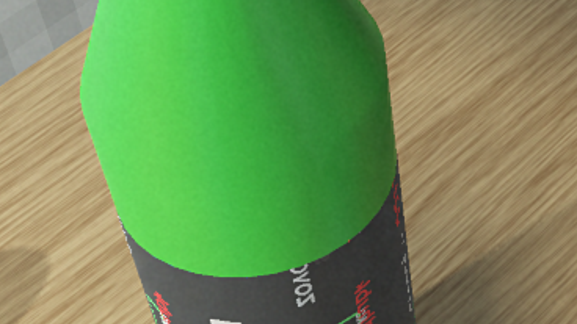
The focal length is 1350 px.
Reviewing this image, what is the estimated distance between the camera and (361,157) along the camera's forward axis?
0.33 metres

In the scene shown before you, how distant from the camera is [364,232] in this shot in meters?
0.34

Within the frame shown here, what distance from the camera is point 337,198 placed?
327mm

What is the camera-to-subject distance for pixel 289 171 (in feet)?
1.02

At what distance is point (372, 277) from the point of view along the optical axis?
356 millimetres

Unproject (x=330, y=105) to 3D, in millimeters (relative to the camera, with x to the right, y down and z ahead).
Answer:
(10, -13, 312)

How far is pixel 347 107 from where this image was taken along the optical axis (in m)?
0.32

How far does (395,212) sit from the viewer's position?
1.176 feet

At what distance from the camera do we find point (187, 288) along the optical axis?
0.35 m

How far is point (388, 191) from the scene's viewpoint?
348 mm
